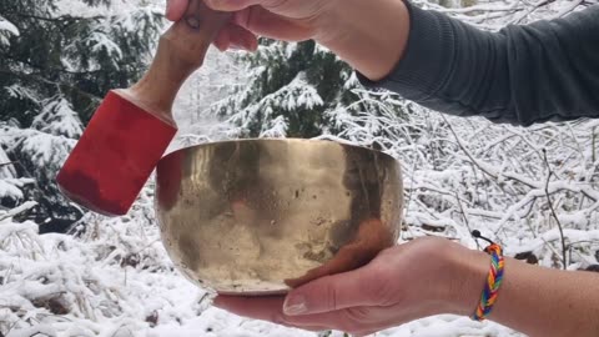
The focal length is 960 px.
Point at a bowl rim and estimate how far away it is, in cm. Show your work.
Position in the image: (280, 140)
Opposite edges: (165, 155), (397, 160)
Size in the image = √((397 − 165)² + (160 − 155)²) = 232 px
Physical size ≈ 16.6 cm
Distance = focal length × physical size / size in the image = 960 × 16.6 / 232 = 68.7 cm
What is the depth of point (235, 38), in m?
0.907
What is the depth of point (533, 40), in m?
1.008
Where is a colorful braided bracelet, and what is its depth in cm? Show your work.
Position in the image: (491, 278)
Opposite edges: (483, 320), (494, 242)
Size in the image = √((494 − 483)² + (320 − 242)²) = 79 px
Physical size ≈ 6.2 cm
Distance = focal length × physical size / size in the image = 960 × 6.2 / 79 = 75.3 cm
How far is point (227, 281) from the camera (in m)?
0.682
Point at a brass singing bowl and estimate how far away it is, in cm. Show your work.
Position in the image: (275, 211)
Opposite edges: (160, 219), (402, 204)
Size in the image = √((402 − 160)² + (219 − 204)²) = 242 px
Physical size ≈ 16.9 cm
Distance = focal length × physical size / size in the image = 960 × 16.9 / 242 = 67.0 cm
